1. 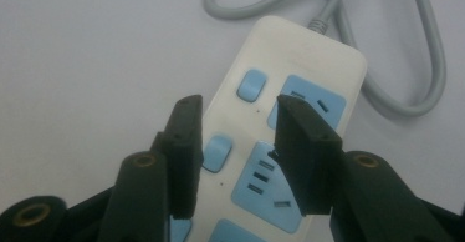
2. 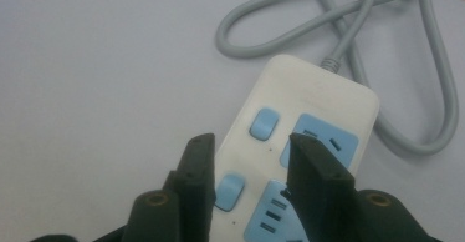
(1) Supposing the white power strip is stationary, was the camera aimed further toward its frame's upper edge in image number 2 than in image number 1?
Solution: yes
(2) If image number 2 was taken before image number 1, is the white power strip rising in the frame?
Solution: yes
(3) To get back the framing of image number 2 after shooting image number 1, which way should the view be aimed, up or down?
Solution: up
